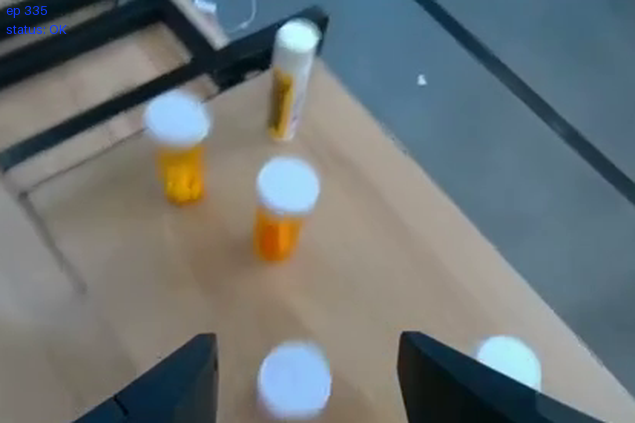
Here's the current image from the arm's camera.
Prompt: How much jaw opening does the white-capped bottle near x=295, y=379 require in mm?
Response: 27

